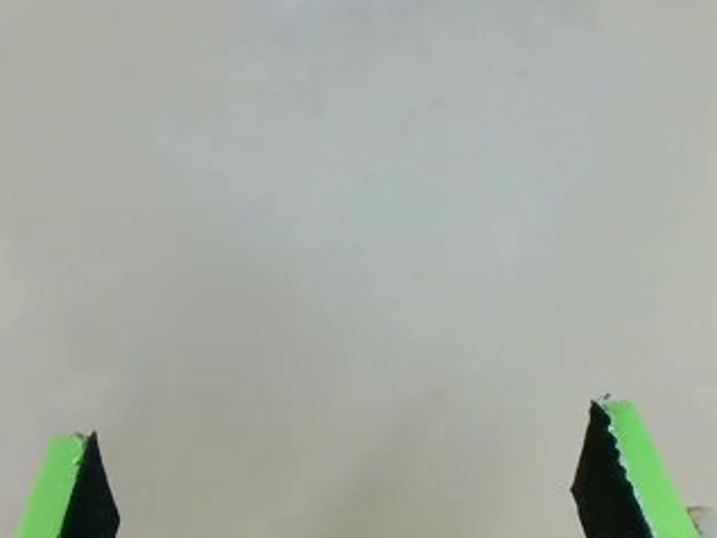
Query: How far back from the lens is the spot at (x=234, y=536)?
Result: Close to 27.6 centimeters.
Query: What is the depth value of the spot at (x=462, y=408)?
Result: Close to 28.4 centimeters.
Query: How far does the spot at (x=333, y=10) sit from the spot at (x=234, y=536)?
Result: About 18.8 centimeters, straight-line.
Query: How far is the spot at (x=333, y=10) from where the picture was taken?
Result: The camera is 27.6 centimeters from the spot at (x=333, y=10).
